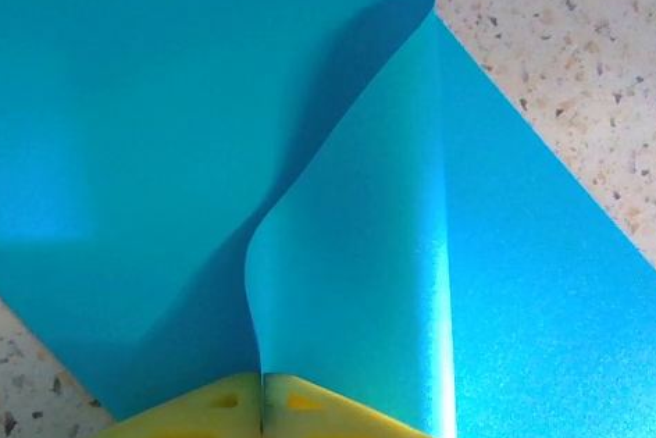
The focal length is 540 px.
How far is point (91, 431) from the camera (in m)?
0.09
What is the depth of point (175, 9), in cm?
9.8
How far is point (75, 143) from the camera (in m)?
0.09
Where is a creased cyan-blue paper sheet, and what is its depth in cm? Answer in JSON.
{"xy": [203, 131], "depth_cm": 9.7}
